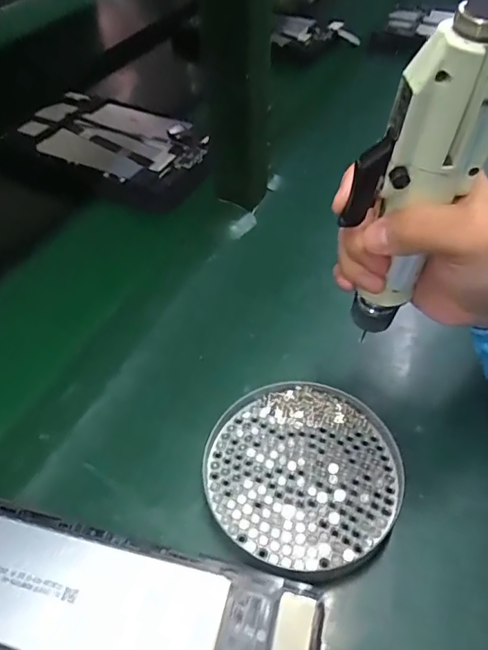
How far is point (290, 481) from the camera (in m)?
0.289
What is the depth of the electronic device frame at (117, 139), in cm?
54.7
